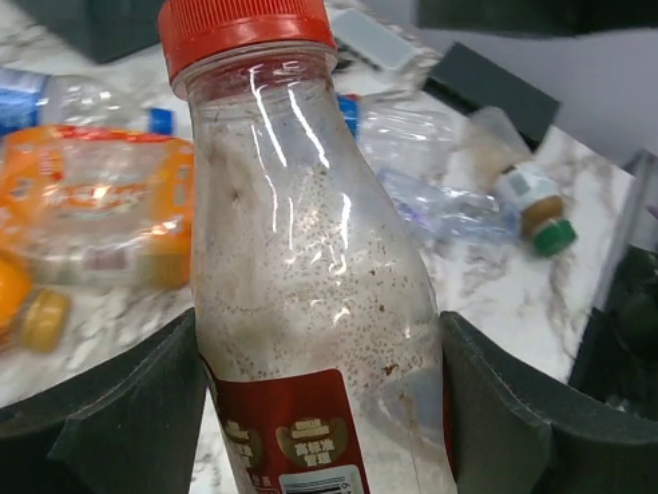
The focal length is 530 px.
Query: Point (225, 404) is how far from point (242, 362)? Use m. Just the number.
Result: 0.014
Query: What's the distance from my viewpoint to point (225, 404)? Use m. Just the number.
Result: 0.116
Query: From the camera, how far is point (242, 362)? Use m. Just the number.
Result: 0.108
Query: Tell me the distance from the camera to point (206, 362). Use m. Just the number.
Result: 0.120
Query: Distance of point (56, 173) from the lens? Use m. Just the number.
Result: 0.378
Query: Identify whichever of point (369, 190) and point (6, 141) lies farther from the camera.
Result: point (6, 141)
Query: What distance separates point (522, 110) from the camera? Use m. Just the number.
Result: 0.625
